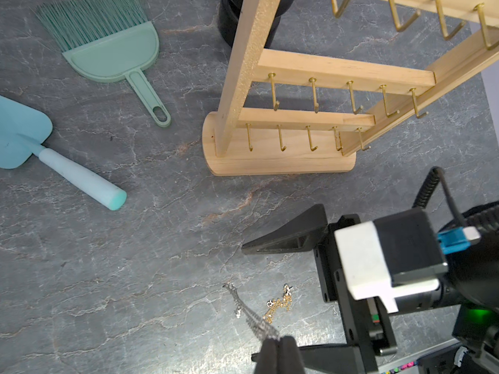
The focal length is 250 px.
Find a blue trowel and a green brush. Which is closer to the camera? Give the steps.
Blue trowel: at (1, 130), depth ≈ 28.9 cm
Green brush: at (115, 53), depth ≈ 34.1 cm
Depths: 28.9 < 34.1
Closer: blue trowel
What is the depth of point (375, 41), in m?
0.51
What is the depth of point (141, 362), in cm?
30.4
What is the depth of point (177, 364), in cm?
31.5
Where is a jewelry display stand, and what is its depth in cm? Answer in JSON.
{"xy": [247, 64], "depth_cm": 19.1}
